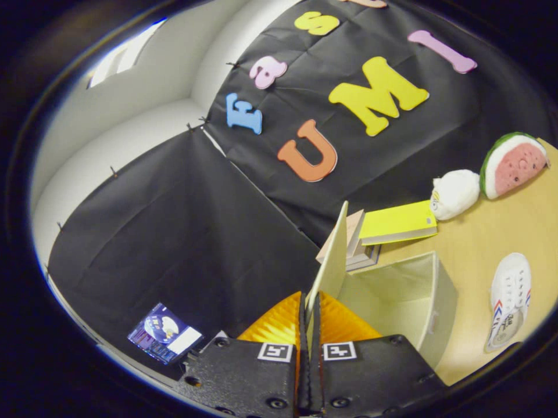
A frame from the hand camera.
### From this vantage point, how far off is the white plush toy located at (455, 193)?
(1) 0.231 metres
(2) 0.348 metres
(2) 0.348 metres

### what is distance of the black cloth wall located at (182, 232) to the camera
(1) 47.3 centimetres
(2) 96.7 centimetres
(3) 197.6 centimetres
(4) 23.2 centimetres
(2) 96.7 centimetres

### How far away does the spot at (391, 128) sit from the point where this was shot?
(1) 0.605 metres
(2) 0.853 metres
(1) 0.605 metres

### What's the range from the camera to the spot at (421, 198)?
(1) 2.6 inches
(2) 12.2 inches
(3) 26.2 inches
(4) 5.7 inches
(3) 26.2 inches

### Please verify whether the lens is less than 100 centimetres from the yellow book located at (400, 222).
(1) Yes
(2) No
(1) Yes

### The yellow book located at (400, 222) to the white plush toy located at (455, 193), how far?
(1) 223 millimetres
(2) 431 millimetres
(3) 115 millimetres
(1) 223 millimetres

